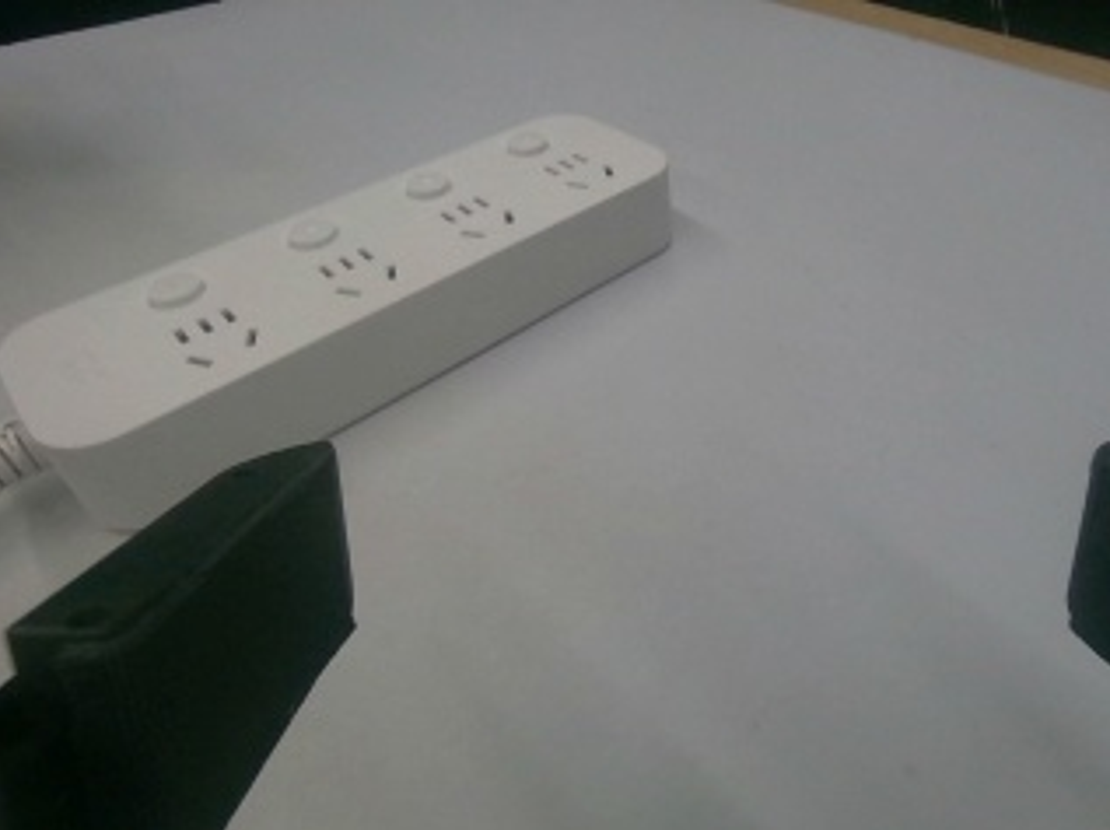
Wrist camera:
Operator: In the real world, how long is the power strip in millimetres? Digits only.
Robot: 201
